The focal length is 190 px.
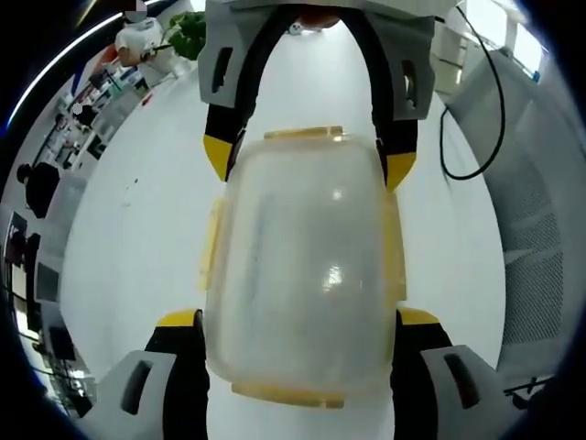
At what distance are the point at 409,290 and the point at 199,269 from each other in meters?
0.209

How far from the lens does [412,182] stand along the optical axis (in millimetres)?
183

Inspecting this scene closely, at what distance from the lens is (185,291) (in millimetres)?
179

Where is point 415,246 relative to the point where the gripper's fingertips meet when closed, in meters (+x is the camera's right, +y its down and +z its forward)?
(0.112, -0.027, 0.033)

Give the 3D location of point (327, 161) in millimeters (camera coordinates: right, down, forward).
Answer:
(29, -59, 187)

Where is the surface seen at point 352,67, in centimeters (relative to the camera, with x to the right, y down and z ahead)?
(11.8, -32.8, 30.9)

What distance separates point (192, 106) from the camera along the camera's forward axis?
1.166ft

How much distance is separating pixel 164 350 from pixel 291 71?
471 mm

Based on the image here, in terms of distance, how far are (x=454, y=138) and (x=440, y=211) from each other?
140 millimetres

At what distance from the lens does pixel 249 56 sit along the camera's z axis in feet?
0.237

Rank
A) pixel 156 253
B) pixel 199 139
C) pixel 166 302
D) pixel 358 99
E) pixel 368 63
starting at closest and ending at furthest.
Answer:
1. pixel 368 63
2. pixel 166 302
3. pixel 156 253
4. pixel 358 99
5. pixel 199 139

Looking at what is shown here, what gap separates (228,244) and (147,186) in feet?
0.789

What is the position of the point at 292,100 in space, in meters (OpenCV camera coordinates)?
(-0.009, -0.198, 0.277)

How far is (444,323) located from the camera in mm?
122

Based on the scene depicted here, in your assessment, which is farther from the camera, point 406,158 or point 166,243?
point 166,243

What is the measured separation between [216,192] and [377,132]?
7.53 inches

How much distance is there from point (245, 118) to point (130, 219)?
0.993 ft

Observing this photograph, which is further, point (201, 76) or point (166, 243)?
point (166, 243)

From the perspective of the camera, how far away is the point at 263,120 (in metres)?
0.266

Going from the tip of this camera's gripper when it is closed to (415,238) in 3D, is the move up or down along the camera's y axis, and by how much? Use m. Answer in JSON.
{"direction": "up", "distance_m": 0.033}

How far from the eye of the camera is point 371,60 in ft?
0.234

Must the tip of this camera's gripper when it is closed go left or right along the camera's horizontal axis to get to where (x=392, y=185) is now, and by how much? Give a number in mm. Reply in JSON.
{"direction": "right", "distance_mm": 74}

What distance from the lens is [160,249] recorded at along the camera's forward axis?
0.207 metres

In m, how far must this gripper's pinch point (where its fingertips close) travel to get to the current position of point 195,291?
0.121

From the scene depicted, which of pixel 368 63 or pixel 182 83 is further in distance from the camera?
pixel 182 83

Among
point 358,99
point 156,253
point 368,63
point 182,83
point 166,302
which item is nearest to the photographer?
point 368,63

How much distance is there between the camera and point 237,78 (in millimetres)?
81
